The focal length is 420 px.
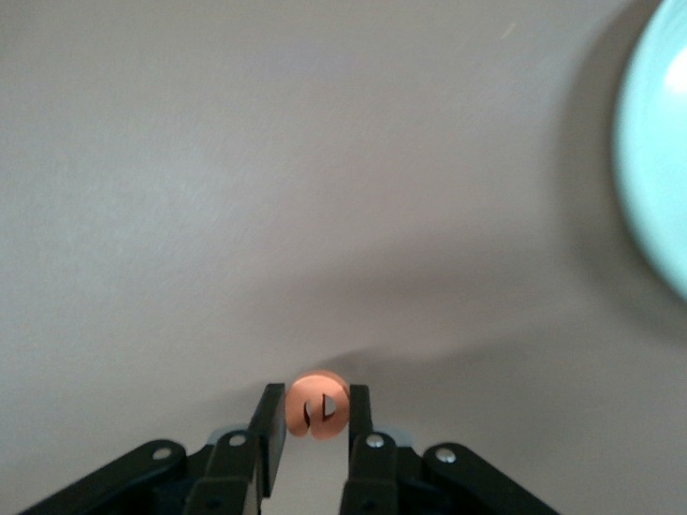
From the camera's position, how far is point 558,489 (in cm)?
22.2

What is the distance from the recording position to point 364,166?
0.676ft

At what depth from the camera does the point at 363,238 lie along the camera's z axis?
0.684ft

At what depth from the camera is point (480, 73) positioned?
206 mm

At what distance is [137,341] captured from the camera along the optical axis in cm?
20.6

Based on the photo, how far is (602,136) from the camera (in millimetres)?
210

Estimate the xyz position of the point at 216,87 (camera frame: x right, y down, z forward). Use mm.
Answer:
(-63, -83, 200)

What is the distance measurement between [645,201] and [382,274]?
5.20 inches

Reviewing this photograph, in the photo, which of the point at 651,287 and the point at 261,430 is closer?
the point at 261,430

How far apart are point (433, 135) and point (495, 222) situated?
54 millimetres

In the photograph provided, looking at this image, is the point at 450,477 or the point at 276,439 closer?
the point at 450,477

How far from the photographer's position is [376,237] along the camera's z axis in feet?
0.685

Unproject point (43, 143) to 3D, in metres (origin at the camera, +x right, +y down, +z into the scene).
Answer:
(-0.146, -0.056, 0.198)

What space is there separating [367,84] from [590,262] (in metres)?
0.146

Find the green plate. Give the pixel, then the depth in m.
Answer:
(657, 172), 0.206 m

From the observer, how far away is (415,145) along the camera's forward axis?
0.678 ft

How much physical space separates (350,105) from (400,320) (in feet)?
0.361

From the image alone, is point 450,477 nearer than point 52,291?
Yes
